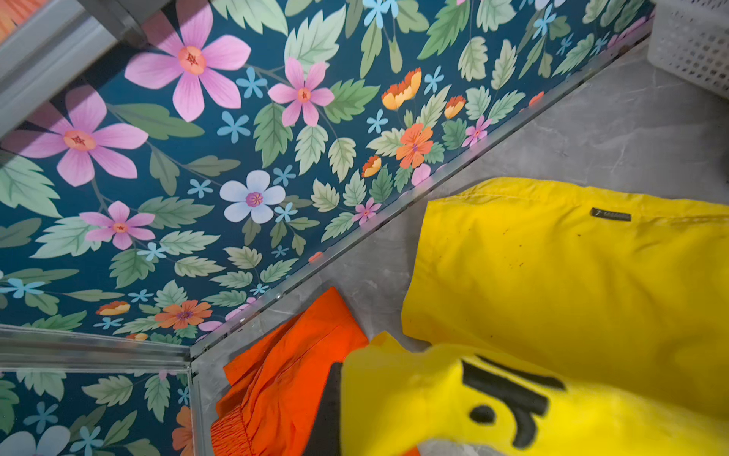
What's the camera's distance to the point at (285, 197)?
384 millimetres

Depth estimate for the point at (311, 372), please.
374 millimetres

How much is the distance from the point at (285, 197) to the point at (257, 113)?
125 millimetres

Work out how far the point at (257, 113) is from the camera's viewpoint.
286 millimetres

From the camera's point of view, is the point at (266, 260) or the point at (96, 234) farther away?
the point at (266, 260)

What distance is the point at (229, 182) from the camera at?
328 millimetres

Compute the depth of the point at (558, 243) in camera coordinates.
349 millimetres

